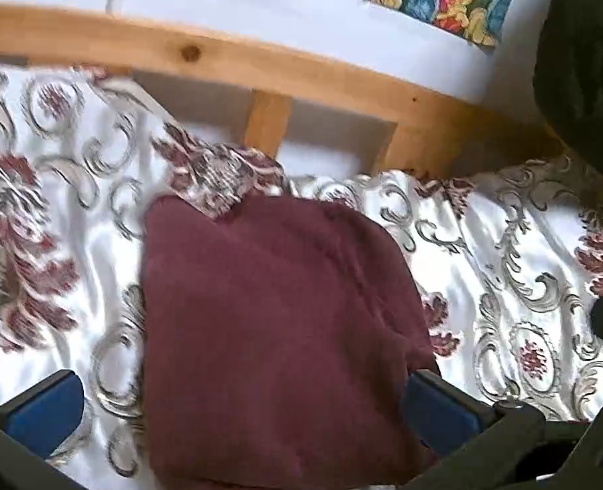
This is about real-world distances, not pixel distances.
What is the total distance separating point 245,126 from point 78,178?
229mm

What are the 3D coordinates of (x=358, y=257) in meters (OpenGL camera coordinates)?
(0.047, -0.011, -0.409)

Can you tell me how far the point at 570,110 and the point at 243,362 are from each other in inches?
16.30

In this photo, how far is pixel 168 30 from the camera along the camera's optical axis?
492mm

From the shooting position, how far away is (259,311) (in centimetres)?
39.0

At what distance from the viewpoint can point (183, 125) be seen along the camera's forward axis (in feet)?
1.894

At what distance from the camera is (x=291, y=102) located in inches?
22.99

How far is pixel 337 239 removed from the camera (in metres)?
0.422

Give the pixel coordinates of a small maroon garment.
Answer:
(272, 355)

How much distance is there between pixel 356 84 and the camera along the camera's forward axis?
1.923ft

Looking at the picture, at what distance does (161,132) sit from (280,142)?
0.152 m

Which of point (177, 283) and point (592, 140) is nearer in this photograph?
point (177, 283)

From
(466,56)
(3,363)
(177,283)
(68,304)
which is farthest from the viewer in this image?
(466,56)

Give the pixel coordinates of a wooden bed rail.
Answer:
[106, 29]

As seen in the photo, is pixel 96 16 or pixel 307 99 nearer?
pixel 96 16

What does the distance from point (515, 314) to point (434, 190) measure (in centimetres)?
20.4

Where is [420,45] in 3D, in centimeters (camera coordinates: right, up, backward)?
(17.6, 28.3, -65.8)

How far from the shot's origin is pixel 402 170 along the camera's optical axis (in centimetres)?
67.0

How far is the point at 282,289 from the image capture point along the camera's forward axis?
16.41 inches
